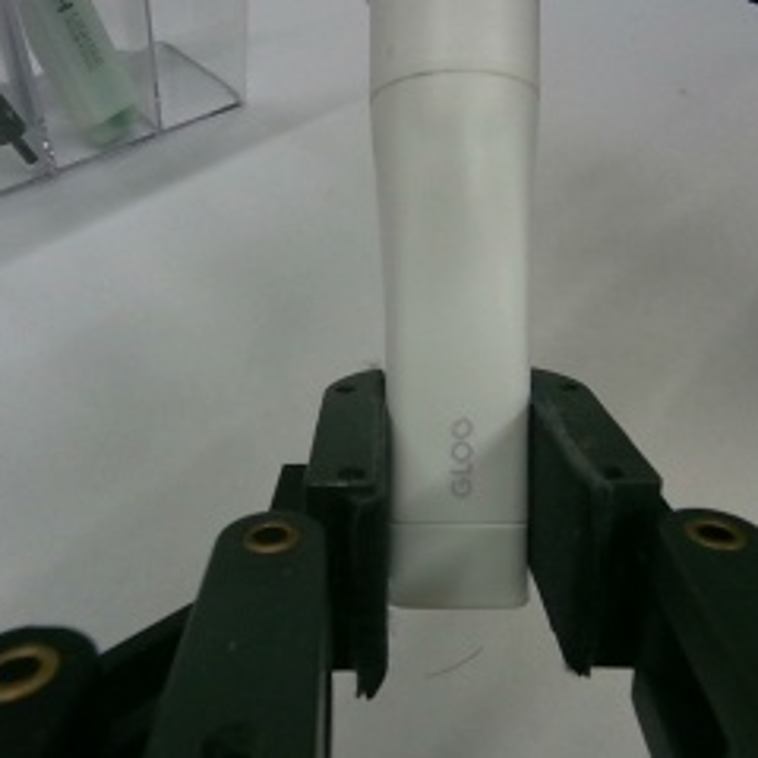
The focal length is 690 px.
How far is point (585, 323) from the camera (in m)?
0.222
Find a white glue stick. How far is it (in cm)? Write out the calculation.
Position in the image: (453, 301)
Edges: (386, 304), (525, 304)
Span in the image = 525 - 386 = 139 px
True span ≈ 1.6 cm
Depth = focal length · true span / span in the image = 690 · 1.6 / 139 = 7.9 cm
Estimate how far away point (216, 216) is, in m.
0.227
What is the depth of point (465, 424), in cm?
7.8
